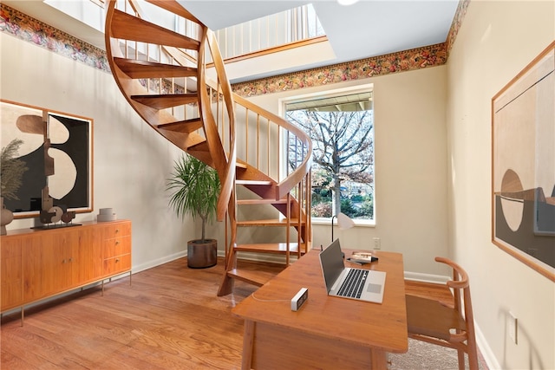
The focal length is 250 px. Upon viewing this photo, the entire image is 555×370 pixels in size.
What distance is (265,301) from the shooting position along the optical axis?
105cm

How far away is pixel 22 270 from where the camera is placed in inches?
81.0

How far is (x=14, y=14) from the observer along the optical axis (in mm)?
2316

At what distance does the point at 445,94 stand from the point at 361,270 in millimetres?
2561

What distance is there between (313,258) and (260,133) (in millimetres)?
2593

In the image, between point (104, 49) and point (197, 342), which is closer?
point (197, 342)

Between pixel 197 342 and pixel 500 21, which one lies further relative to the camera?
pixel 197 342

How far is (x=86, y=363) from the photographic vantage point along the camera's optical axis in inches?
65.1

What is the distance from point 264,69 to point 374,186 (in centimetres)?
226

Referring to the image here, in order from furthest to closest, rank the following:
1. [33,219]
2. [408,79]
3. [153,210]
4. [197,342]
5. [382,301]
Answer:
1. [153,210]
2. [408,79]
3. [33,219]
4. [197,342]
5. [382,301]

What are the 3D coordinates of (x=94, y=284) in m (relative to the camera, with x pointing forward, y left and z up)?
(2.92, 2.12, -1.16)

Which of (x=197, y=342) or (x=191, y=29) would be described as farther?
(x=191, y=29)

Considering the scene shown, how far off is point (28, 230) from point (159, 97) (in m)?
1.68

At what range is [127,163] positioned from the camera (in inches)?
130

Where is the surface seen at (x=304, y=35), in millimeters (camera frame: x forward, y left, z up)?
(3576, -389, 2136)

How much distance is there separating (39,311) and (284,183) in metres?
2.60

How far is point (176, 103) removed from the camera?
8.77ft

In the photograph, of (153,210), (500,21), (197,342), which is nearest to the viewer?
(500,21)

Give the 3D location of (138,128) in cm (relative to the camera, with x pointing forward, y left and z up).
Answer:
(345, 191, 77)

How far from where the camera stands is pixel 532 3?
1.13 meters

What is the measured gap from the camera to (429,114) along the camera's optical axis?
2947 mm

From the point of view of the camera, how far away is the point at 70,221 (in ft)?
8.23

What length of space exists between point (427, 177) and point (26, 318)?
428cm
